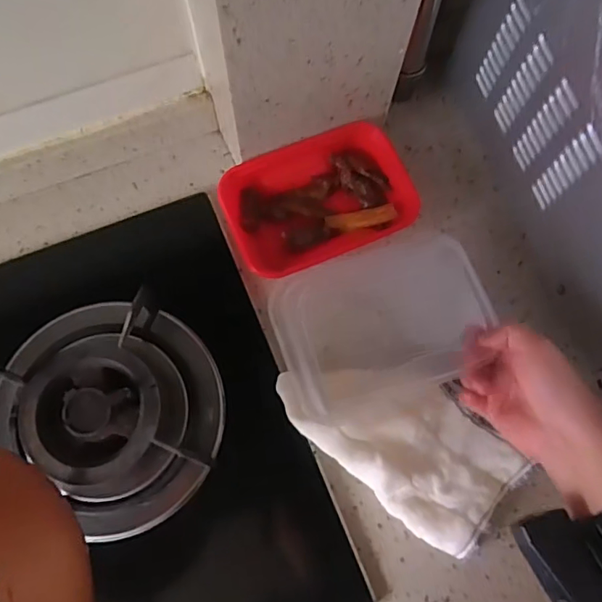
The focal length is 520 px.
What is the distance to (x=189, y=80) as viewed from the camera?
51.4cm

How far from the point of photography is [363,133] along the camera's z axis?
503 millimetres

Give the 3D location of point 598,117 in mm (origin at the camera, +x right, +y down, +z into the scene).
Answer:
(202, -125, 351)

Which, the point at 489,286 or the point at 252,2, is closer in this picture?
the point at 252,2

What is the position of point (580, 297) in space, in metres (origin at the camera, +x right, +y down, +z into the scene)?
(0.242, -0.003, 0.447)

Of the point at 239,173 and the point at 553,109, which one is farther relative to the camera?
the point at 239,173

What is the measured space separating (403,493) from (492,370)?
12.9 centimetres

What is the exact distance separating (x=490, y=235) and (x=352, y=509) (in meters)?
0.297

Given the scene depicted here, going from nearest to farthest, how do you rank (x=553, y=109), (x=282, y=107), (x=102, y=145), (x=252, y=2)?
1. (x=252, y=2)
2. (x=553, y=109)
3. (x=282, y=107)
4. (x=102, y=145)

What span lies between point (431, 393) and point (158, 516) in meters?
0.253

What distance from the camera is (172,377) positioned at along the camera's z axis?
0.456 m

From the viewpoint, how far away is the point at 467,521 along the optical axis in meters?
0.429

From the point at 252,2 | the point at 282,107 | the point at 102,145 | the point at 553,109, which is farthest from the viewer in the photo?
the point at 102,145

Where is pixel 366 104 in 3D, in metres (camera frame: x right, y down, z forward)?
(0.062, -0.186, 0.487)

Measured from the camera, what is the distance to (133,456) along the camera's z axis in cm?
41.3

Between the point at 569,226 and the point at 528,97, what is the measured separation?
111 millimetres

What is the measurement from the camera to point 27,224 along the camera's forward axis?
0.512 meters

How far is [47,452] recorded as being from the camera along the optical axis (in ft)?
1.353

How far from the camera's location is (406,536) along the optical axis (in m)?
0.445

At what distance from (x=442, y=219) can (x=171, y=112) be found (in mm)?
289

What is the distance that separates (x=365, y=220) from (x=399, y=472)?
237mm

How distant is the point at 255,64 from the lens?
15.05 inches

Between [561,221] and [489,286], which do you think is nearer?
[561,221]
